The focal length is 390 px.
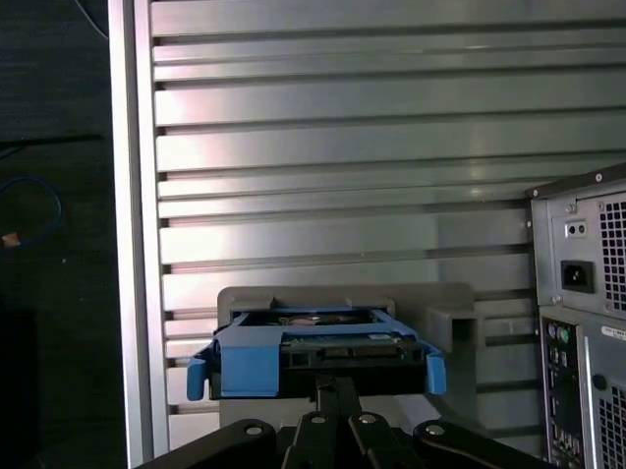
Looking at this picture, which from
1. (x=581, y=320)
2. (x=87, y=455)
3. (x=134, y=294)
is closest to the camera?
(x=581, y=320)

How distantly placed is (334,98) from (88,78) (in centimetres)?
115.8

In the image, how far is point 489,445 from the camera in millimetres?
97

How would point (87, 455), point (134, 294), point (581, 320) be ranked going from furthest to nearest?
point (87, 455)
point (134, 294)
point (581, 320)

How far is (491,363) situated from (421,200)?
0.155 m

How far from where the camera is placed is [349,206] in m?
0.338

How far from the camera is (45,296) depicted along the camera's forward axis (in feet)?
3.710

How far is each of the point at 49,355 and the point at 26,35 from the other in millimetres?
976

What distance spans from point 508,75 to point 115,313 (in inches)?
45.41

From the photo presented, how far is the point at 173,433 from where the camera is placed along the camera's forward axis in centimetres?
32.5

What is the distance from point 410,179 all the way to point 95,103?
3.865 feet

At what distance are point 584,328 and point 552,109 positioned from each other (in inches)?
7.69

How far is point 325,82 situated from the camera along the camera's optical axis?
342mm

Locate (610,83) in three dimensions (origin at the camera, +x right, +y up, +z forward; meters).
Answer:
(0.269, 0.137, 0.349)

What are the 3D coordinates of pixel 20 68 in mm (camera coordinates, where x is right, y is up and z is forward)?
(-899, 510, 1186)

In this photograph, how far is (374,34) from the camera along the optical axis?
1.129 ft

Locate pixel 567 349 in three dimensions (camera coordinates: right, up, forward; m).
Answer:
(0.195, -0.088, 0.294)

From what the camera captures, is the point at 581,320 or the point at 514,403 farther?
the point at 514,403

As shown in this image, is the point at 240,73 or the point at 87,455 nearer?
the point at 240,73

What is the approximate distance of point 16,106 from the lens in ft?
3.859

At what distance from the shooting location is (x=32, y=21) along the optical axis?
1197 millimetres

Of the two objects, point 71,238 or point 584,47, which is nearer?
point 584,47

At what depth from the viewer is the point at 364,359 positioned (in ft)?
0.586
